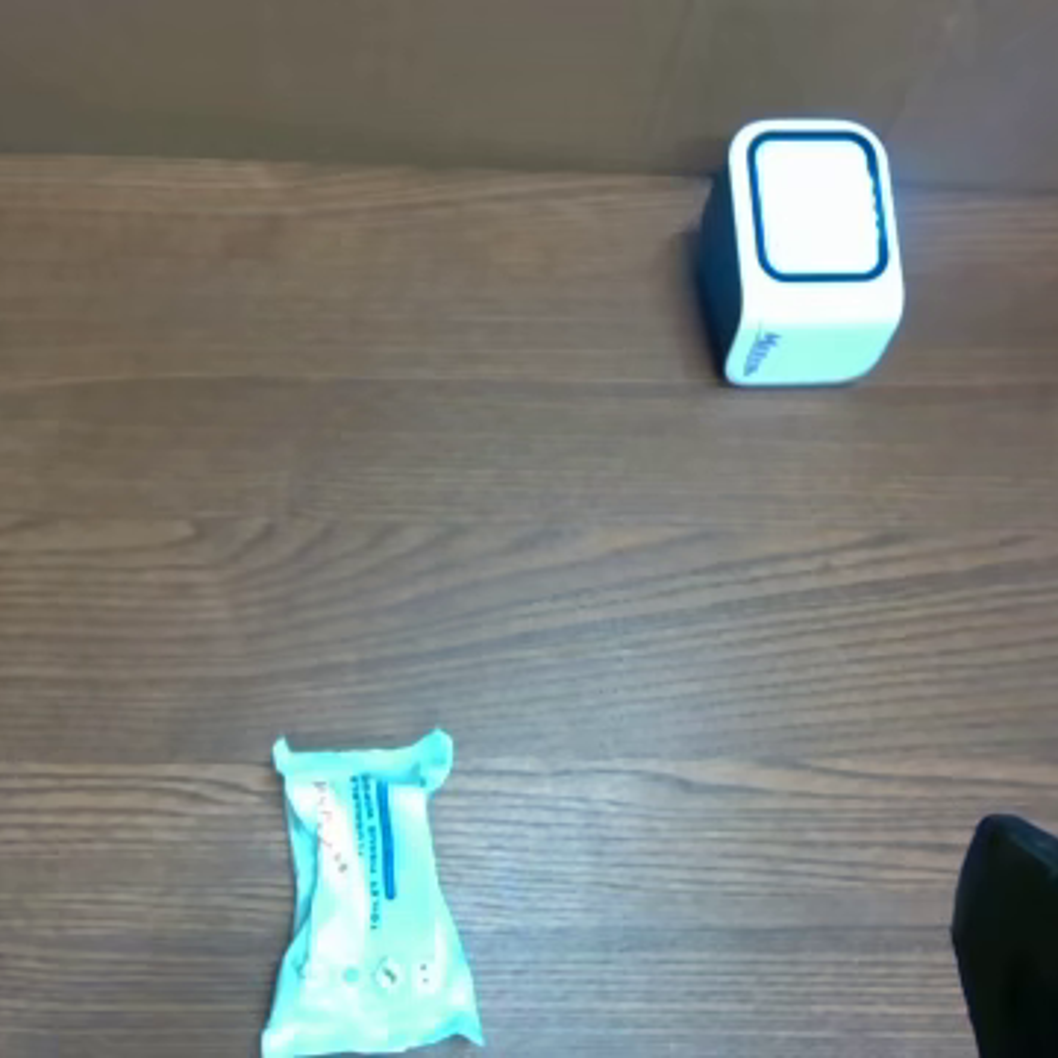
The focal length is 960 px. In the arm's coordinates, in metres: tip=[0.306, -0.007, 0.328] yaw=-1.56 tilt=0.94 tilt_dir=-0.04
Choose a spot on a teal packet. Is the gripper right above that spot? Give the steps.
Teal packet: pixel (371, 997)
Where the gripper would land: (371, 987)
Gap right in the picture ~ 0.000 m
Gap up in the picture ~ -0.004 m
Picture right, in the arm's axes = (cos(yaw), sin(yaw)) = (cos(-1.56), sin(-1.56)) = (0.011, -1.000)
Picture up, in the arm's axes = (-sin(yaw), cos(yaw)) = (1.000, 0.011)
Move = gap right * picture right + gap up * picture up = 0.000 * (0.011, -1.000) + (-0.004) * (1.000, 0.011) = (-0.004, 0.000) m
New position = tip + move = (0.306, -0.007) + (-0.004, 0.000) = (0.302, -0.007) m
Length of the move = sqrt((-0.004)**2 + 0.000**2) = 0.004 m
Lined up (within 0.02 m)? 0.004 < 0.02, so yes
